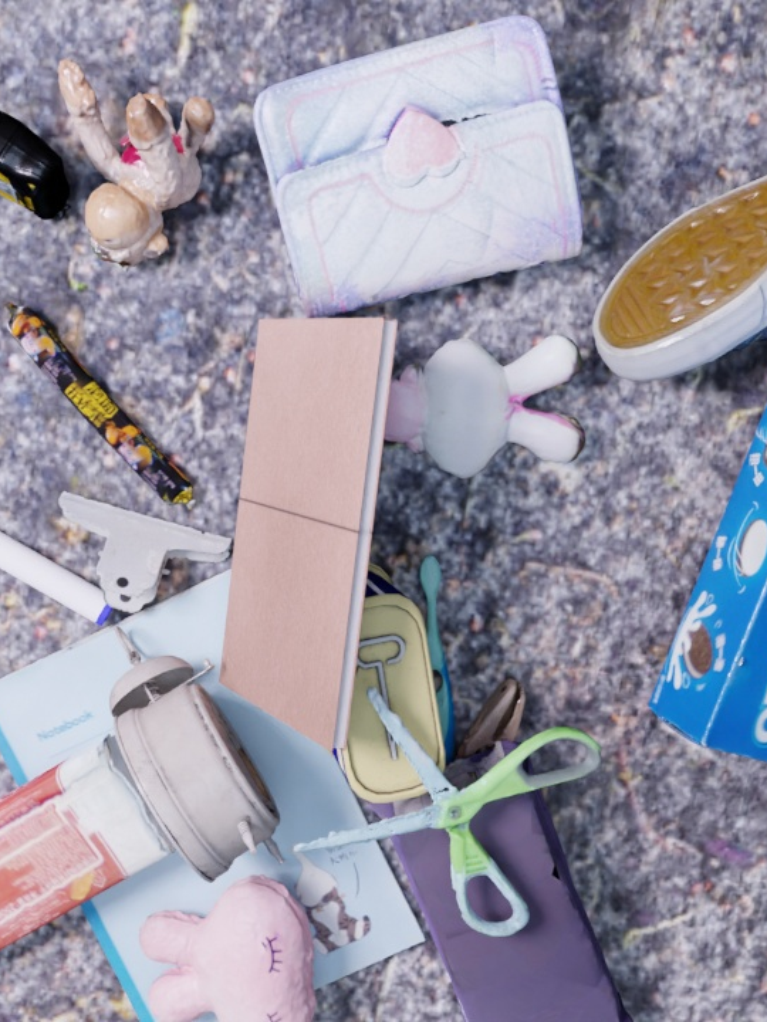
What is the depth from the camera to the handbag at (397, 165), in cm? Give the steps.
Edges: (272, 202), (567, 130)
True size across the view ≈ 16.1 cm
Size in the image = sqrt((567 - 272)^2 + (202 - 130)^2) = 304 px
Focal length ≈ 1300 px
Depth = focal length * true size / size in the image = 1300 * 16.1 / 304 = 68.8 cm
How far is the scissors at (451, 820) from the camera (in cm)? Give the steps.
Edges: (369, 689), (575, 780)
True size across the view ≈ 11.7 cm
Size in the image = sqrt((575 - 369)^2 + (780 - 689)^2) = 225 px
Depth = focal length * true size / size in the image = 1300 * 11.7 / 225 = 67.6 cm
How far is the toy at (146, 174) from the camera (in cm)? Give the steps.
Edges: (63, 59), (159, 255)
True size across the view ≈ 11.7 cm
Size in the image = sqrt((159 - 63)^2 + (255 - 59)^2) = 218 px
Depth = focal length * true size / size in the image = 1300 * 11.7 / 218 = 69.8 cm
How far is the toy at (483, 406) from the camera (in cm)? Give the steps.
Edges: (384, 433), (583, 433)
True size across the view ≈ 11.0 cm
Size in the image = 583 - 384 = 199 px
Depth = focal length * true size / size in the image = 1300 * 11.0 / 199 = 71.9 cm
